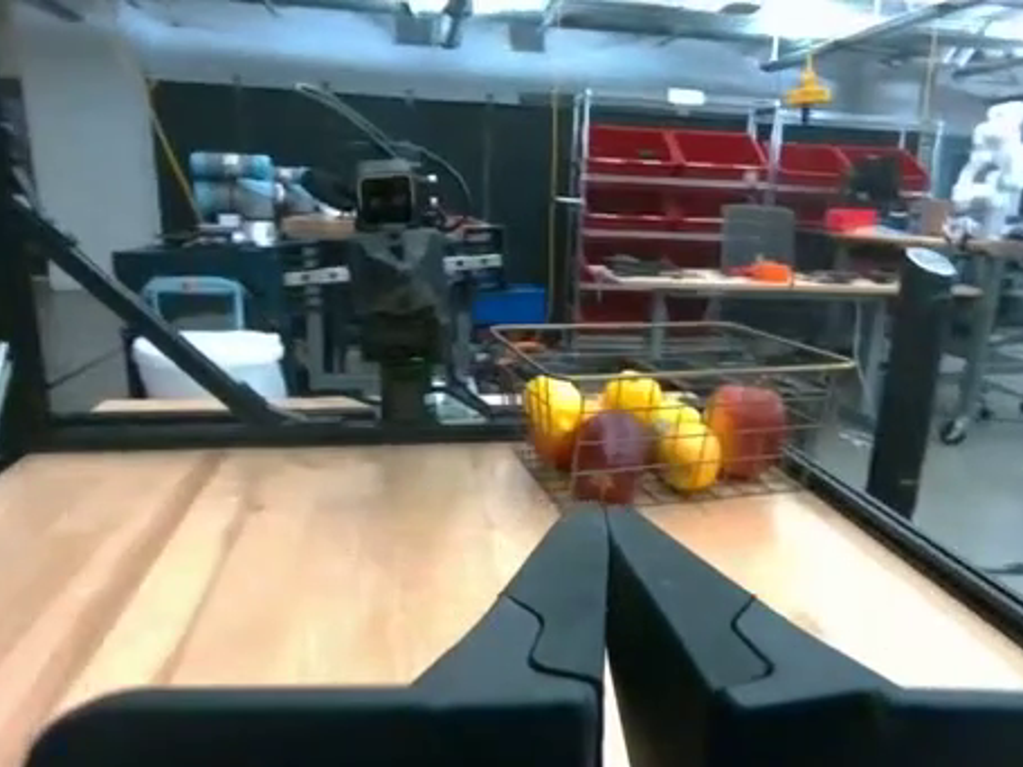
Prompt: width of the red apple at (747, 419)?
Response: 6.6 centimetres

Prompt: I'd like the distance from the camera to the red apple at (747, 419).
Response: 66.5 centimetres

